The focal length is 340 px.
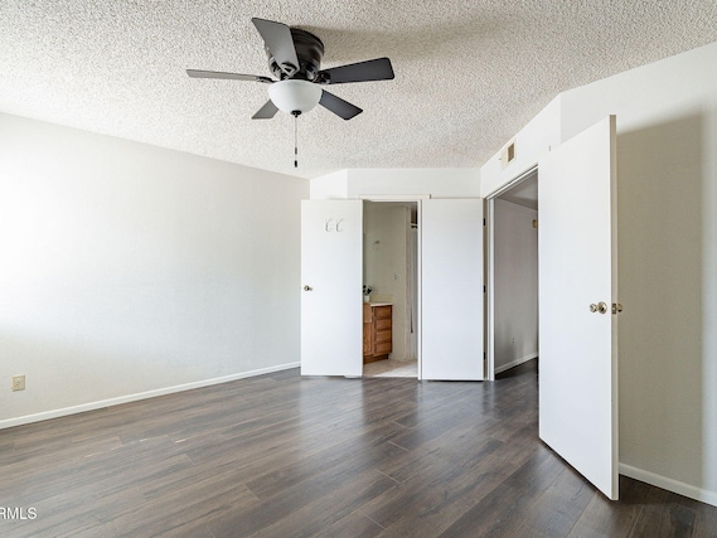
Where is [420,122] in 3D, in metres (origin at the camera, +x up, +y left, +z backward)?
(1.17, -0.49, -2.74)

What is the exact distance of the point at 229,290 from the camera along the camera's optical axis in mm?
3730

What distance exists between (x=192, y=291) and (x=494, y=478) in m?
3.05

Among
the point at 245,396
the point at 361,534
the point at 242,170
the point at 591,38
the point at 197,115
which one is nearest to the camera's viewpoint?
the point at 361,534

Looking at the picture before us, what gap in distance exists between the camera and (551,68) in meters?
2.02

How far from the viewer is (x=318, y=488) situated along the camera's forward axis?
1.81 meters

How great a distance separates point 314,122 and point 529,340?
12.9 ft

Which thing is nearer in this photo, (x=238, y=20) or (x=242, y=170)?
(x=238, y=20)

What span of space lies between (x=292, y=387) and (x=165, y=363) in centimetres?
126

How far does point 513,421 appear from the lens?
8.82ft

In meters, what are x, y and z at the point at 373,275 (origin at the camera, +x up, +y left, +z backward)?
(-0.09, -0.21, -4.87)

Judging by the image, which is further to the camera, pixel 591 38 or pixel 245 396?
pixel 245 396

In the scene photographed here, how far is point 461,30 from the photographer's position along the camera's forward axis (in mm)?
1680

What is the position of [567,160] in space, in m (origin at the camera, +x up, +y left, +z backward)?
(0.64, -1.24, -2.07)

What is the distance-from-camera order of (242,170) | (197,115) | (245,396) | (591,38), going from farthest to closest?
(242,170) → (245,396) → (197,115) → (591,38)

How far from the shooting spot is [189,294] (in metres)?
3.44

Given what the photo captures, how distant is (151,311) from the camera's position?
3204mm

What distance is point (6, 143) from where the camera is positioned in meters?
2.51

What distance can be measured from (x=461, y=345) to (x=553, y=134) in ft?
7.22

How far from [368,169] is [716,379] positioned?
10.6ft

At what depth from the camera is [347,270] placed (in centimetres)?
387

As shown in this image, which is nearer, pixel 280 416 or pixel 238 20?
pixel 238 20

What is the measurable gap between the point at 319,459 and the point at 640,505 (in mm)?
1676
